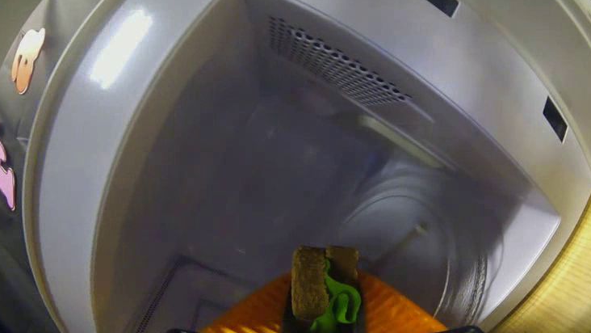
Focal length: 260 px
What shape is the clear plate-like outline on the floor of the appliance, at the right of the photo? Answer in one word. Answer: Round
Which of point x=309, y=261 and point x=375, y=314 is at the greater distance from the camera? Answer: point x=309, y=261
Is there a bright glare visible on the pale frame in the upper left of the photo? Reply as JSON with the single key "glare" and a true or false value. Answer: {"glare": true}
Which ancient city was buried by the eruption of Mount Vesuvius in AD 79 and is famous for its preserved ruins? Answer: Pompeii
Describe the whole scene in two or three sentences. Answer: A wrist or gripper camera looks into the open, grey interior of what appears to be a microwave, with a perforated vent panel on one wall. Orange ridged gripper fingers hold a small brown and green item that looks like a sandwich. A light wood-like surface shows at the lower right, and colourful stickers are on a dark surface at the left.
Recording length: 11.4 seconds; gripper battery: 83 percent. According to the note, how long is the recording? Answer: 11.4 seconds
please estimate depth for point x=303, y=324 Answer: 8.6 cm
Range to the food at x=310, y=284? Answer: 10.0 cm
